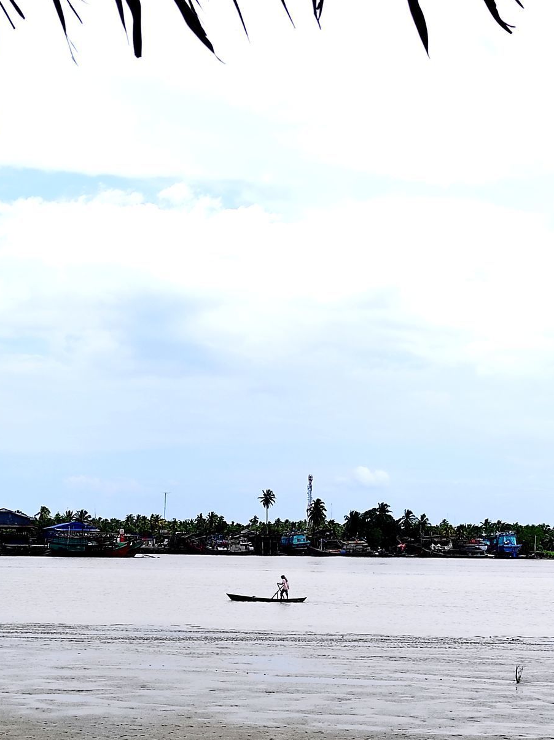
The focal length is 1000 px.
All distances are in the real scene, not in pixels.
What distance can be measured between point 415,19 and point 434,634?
55.1 m

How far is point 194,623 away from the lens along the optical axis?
60685mm

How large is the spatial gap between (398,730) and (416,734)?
587 millimetres

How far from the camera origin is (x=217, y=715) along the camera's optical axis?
2581cm

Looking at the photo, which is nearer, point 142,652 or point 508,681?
point 508,681

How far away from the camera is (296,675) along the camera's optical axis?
34121 millimetres

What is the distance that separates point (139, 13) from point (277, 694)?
2735 centimetres

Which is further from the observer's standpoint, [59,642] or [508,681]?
[59,642]

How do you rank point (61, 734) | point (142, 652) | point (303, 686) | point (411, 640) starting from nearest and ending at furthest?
1. point (61, 734)
2. point (303, 686)
3. point (142, 652)
4. point (411, 640)

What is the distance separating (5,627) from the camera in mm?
53223

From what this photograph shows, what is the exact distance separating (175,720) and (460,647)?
25788 mm

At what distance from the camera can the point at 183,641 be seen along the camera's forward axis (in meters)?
47.6

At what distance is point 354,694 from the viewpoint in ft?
98.1

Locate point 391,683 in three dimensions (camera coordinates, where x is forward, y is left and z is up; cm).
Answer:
(3237, -370, -1014)

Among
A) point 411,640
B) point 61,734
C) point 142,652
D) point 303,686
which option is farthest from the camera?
point 411,640

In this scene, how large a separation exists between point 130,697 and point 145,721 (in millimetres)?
4056

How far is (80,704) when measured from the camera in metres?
27.0

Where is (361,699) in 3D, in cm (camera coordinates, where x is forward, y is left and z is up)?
(2890, -244, -951)

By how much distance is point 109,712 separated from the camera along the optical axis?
25.8 metres

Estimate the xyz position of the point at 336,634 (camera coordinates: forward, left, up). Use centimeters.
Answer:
(5343, -316, -1412)

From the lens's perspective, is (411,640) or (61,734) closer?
(61,734)

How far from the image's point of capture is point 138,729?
2358 cm

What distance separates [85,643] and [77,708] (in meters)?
19.7
